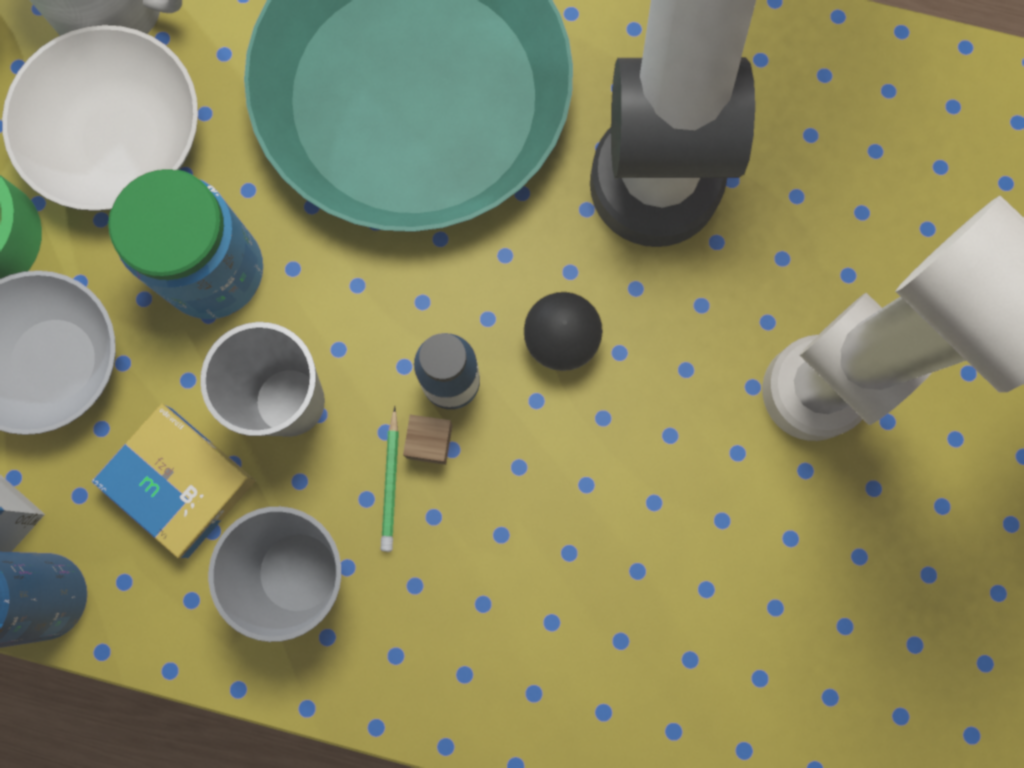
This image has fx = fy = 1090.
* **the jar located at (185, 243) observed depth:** 70 cm
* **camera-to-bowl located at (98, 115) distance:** 83 cm
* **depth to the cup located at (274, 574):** 78 cm
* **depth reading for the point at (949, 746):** 76 cm
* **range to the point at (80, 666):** 77 cm
